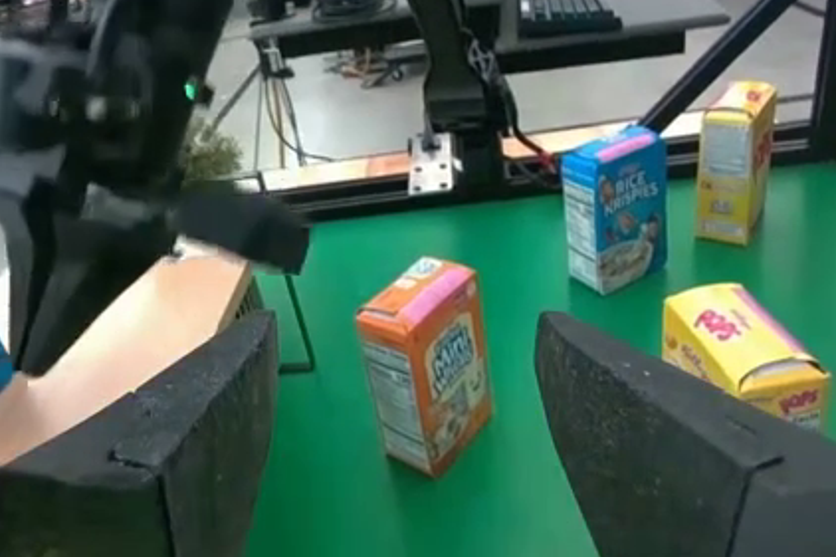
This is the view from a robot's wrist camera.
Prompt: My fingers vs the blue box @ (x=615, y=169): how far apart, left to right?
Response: 0.193 m to the right

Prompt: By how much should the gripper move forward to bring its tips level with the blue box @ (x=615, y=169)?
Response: 0.384 m

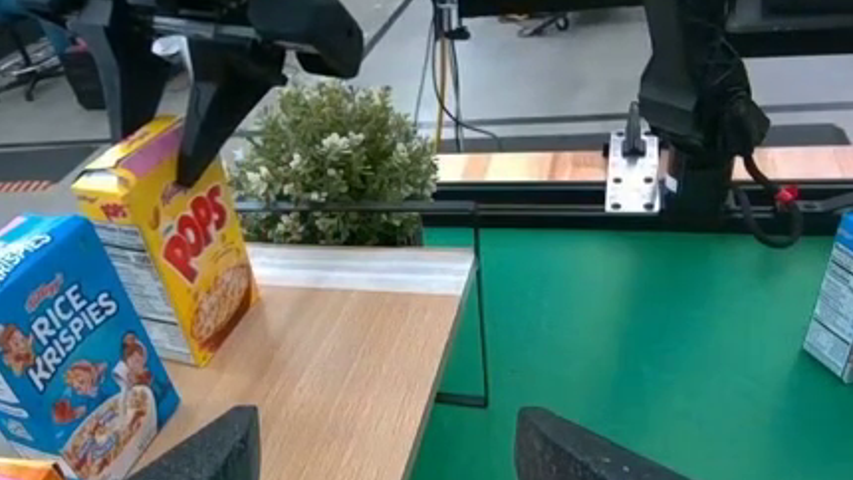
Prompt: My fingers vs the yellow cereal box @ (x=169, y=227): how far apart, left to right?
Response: 0.096 m to the left

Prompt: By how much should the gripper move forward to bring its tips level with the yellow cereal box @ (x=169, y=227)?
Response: 0.238 m

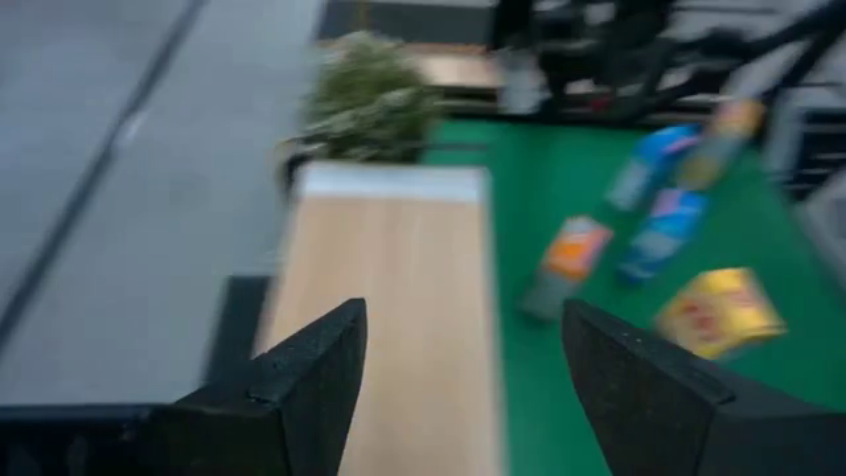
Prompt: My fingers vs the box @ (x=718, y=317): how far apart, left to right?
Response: 0.290 m to the right

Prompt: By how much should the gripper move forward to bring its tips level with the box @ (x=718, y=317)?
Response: 0.290 m

